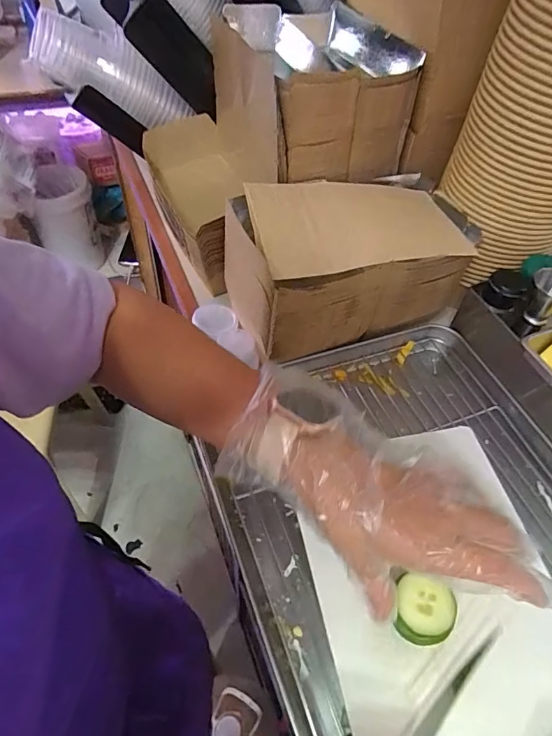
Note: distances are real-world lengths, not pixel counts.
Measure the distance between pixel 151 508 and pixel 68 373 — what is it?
3.488 feet

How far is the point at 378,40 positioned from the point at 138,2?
258 mm

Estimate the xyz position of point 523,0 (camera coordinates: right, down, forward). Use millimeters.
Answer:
(193, -286, 354)

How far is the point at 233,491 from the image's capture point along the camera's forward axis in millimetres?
387

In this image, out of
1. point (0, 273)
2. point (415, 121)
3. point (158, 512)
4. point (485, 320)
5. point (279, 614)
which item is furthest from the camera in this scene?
point (158, 512)

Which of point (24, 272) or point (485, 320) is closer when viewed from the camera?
point (24, 272)

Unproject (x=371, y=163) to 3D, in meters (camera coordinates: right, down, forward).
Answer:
(0.103, -0.220, 0.490)

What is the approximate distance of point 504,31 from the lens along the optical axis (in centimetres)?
38.1

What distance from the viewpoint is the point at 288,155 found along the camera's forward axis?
443 millimetres

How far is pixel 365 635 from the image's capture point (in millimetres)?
327

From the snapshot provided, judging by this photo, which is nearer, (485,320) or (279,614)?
(279,614)

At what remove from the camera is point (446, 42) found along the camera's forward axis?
432 millimetres

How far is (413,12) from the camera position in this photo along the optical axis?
557 mm

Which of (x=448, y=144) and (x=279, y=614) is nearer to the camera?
(x=279, y=614)

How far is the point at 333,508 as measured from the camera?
0.863ft

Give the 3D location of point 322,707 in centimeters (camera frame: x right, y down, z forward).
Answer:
(3.2, 23.0, 30.9)

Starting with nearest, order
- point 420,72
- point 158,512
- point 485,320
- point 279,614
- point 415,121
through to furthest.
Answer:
point 279,614
point 420,72
point 415,121
point 485,320
point 158,512

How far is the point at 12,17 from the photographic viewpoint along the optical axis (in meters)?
1.008

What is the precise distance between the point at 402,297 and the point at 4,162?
0.806 meters

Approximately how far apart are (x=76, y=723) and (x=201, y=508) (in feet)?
3.540

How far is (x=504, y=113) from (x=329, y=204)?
0.190 meters

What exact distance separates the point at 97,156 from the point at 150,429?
0.774m

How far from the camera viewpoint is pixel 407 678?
310 millimetres
